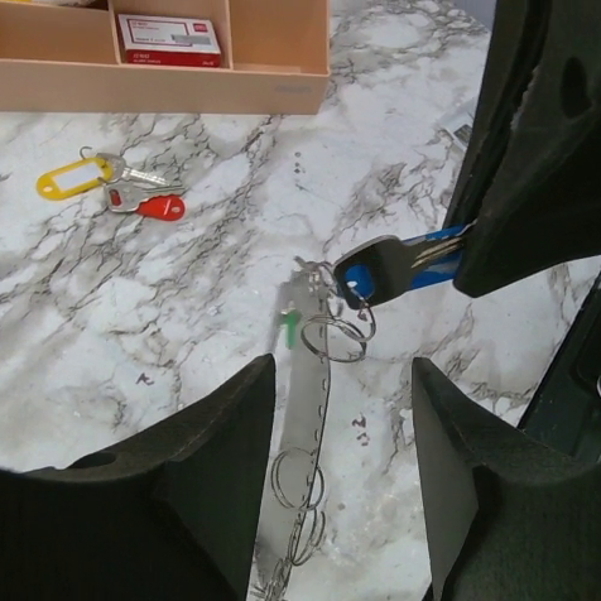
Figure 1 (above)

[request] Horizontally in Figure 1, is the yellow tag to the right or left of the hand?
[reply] Left.
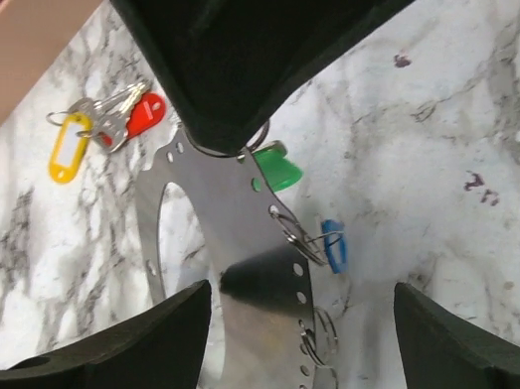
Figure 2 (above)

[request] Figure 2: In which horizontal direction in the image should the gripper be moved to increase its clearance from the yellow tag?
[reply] Right.
